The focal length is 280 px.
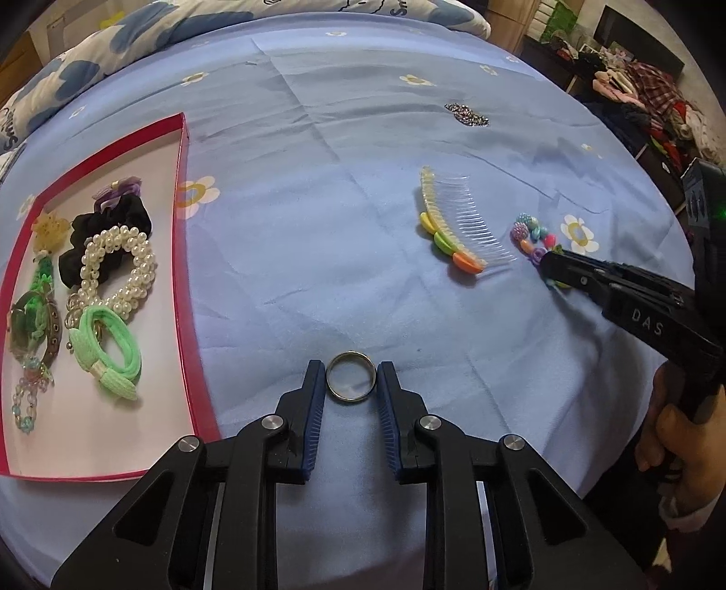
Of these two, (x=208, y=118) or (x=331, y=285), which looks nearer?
(x=331, y=285)

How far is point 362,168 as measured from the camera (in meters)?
0.194

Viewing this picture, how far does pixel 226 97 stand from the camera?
0.242 metres

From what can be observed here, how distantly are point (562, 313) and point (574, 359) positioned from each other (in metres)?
0.032

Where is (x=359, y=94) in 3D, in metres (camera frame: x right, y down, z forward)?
(0.010, -0.232, 0.256)

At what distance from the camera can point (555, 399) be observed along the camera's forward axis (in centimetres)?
11.8

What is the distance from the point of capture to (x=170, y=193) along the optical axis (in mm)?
171

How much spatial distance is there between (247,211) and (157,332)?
9.3 cm

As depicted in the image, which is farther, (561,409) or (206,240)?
(206,240)

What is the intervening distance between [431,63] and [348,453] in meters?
0.565

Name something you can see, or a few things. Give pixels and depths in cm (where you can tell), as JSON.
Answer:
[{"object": "pearl bracelet", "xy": [118, 268]}, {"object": "green hair tie", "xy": [108, 349]}, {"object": "black scrunchie", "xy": [134, 214], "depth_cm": 13.7}, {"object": "ring", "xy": [351, 376]}, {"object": "blue bedsheet", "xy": [317, 226], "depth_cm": 16.4}]

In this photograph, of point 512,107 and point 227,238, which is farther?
point 512,107

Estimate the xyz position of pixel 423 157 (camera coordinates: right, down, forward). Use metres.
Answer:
(0.061, -0.119, 0.209)

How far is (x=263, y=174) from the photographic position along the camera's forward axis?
0.604 feet

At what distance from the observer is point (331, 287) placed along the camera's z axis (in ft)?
0.476

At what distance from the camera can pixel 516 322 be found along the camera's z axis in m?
0.143

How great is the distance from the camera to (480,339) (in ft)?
0.449

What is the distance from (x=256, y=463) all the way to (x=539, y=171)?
1.098ft
